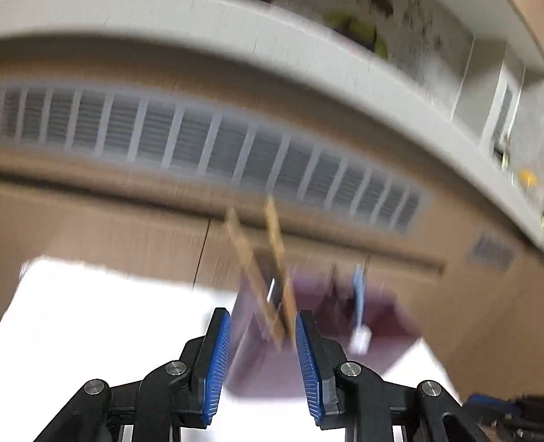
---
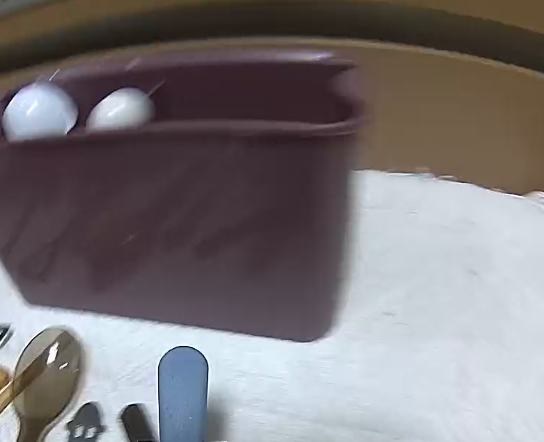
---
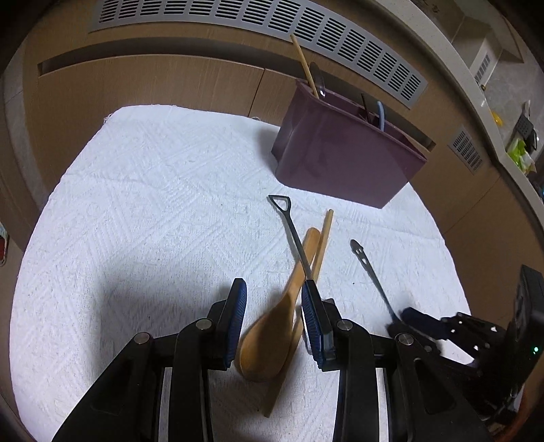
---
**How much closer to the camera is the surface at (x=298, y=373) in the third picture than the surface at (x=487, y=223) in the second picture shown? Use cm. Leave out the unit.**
14.9

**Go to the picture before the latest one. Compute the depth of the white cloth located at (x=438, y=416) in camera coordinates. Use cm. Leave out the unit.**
16.5

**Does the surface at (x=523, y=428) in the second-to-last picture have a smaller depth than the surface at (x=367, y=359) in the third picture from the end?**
yes

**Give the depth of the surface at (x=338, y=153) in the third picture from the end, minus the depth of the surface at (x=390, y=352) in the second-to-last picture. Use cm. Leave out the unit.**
10.3

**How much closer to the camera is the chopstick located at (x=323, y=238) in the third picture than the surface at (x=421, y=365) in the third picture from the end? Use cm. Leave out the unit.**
14.1

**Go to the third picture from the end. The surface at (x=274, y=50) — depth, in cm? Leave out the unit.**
21.1

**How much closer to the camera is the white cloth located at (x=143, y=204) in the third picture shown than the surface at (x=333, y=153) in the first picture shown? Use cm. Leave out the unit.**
14.0

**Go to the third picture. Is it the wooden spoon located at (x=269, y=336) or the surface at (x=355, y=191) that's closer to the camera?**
wooden spoon located at (x=269, y=336)

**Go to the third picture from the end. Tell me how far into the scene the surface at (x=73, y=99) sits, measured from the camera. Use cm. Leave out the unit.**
19.9

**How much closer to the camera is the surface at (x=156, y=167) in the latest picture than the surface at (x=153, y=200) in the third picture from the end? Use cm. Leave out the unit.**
9.1

